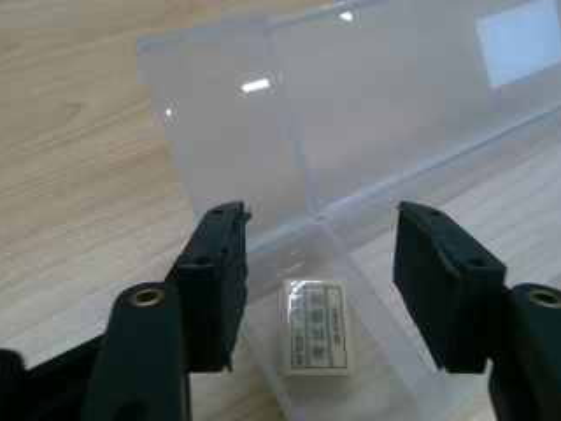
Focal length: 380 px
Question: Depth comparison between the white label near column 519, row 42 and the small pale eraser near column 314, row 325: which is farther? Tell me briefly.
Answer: The white label, by depth.

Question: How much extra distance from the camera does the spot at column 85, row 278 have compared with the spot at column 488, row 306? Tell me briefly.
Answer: About 7.2 cm.

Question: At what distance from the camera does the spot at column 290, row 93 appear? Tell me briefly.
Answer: Its depth is about 13.2 cm.

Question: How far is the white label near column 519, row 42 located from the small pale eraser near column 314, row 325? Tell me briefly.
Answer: 16.2 cm or so.

